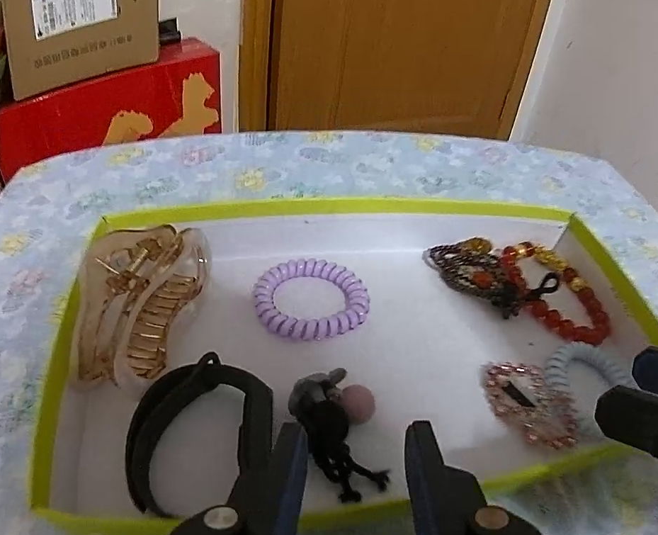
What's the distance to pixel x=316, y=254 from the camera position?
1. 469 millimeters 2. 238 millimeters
2

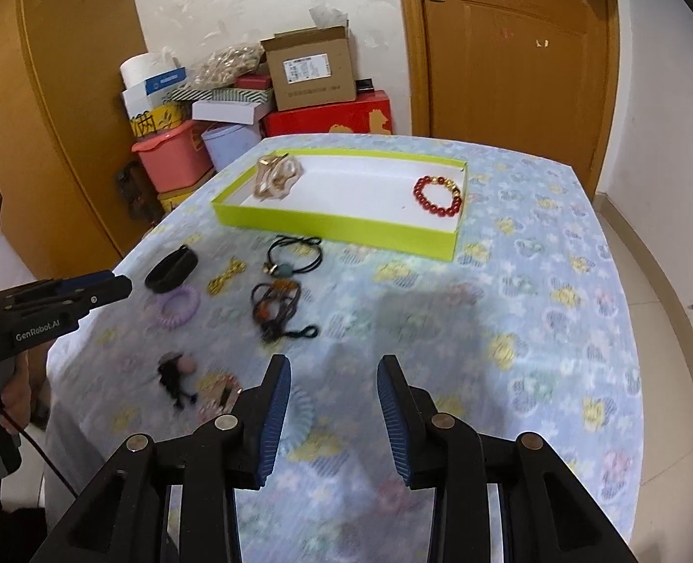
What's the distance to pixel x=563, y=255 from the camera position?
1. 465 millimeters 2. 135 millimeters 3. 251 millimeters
3

